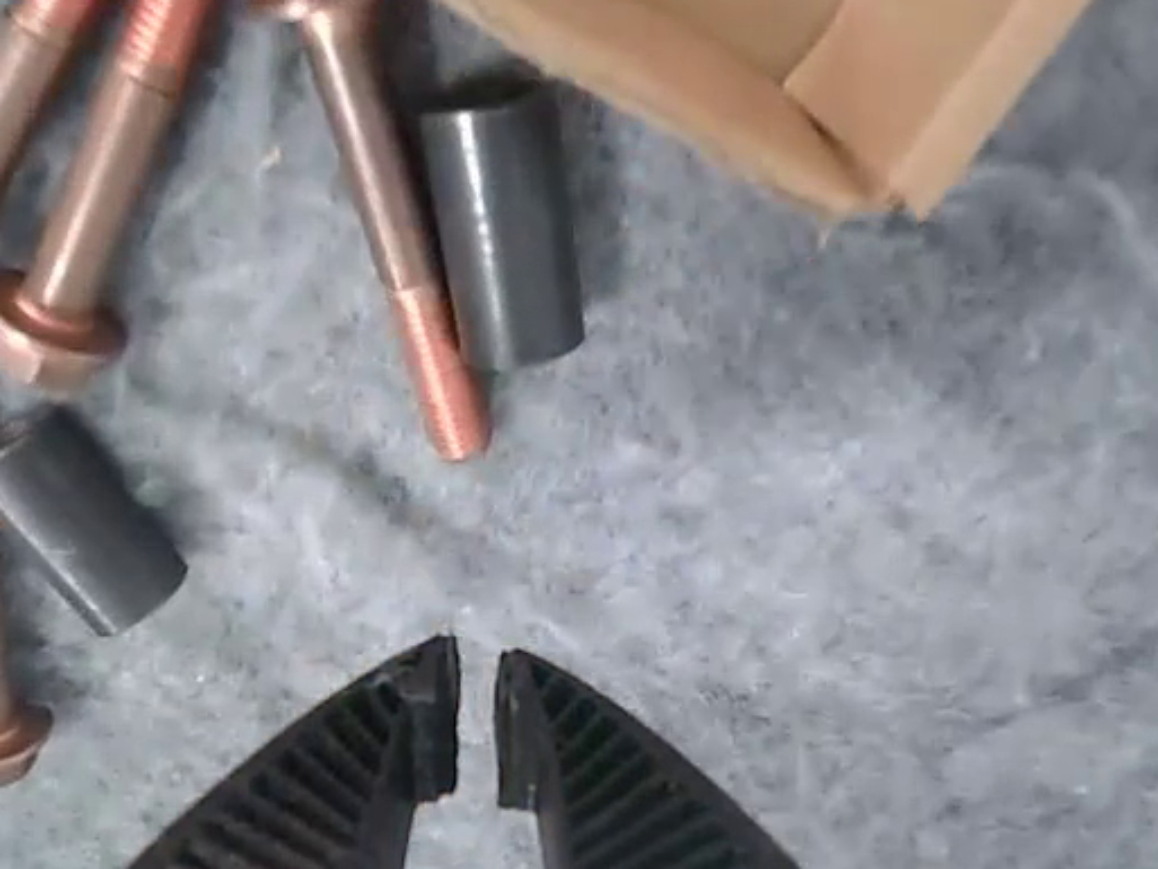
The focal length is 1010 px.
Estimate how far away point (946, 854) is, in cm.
20.7
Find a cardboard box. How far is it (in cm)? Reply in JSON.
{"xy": [849, 91], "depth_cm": 11.8}
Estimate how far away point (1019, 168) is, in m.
0.14
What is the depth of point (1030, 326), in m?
0.15
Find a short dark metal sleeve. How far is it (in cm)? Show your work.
Pixel: (48, 481)
Opposite edges: (0, 430), (156, 608)
Size in the image = √((156 - 0)² + (608 - 430)²) = 237 px
True size ≈ 3.7 cm
Distance = focal length × true size / size in the image = 1010 × 3.7 / 237 = 15.8 cm
